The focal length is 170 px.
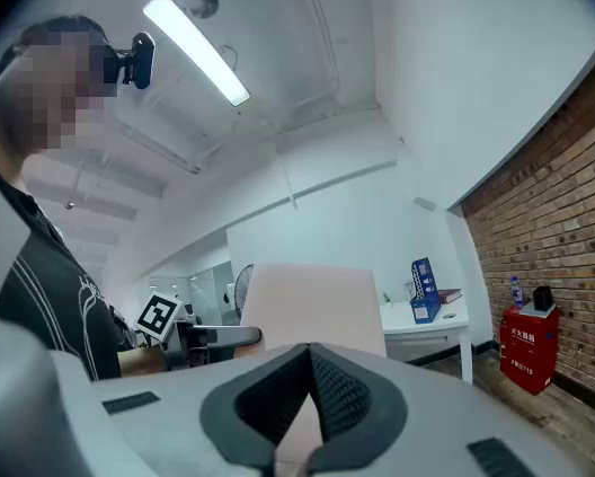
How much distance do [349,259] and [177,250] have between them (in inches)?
100.33

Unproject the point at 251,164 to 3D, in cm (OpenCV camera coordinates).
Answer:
(-62.4, -101.1, 222.7)

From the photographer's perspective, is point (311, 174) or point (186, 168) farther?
point (186, 168)

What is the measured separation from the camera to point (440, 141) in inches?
40.02

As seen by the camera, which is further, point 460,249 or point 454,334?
point 460,249

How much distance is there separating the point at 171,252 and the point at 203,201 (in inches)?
39.27

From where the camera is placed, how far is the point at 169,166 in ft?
8.022

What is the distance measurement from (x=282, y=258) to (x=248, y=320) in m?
1.607

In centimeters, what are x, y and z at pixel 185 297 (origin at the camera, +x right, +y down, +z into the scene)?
(-261.1, 129.1, 345.2)

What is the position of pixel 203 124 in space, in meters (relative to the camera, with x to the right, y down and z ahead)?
(-1.304, -1.573, 2.011)

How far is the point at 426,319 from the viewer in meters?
0.611

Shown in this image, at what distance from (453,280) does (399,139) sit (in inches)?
63.98

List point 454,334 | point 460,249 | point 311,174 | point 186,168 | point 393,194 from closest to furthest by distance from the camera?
point 454,334 → point 460,249 → point 393,194 → point 311,174 → point 186,168

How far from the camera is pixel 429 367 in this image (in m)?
1.049

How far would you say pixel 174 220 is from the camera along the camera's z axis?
8.497 ft

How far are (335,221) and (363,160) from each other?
0.764 m

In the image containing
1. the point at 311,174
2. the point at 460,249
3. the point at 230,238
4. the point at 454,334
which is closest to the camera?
the point at 454,334

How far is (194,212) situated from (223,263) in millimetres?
1250

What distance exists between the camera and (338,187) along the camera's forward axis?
1.809 metres

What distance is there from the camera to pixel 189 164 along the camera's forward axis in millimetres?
2413

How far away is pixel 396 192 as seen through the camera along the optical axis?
1586mm

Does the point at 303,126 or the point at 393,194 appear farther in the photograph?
the point at 303,126

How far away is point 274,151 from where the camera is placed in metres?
2.147
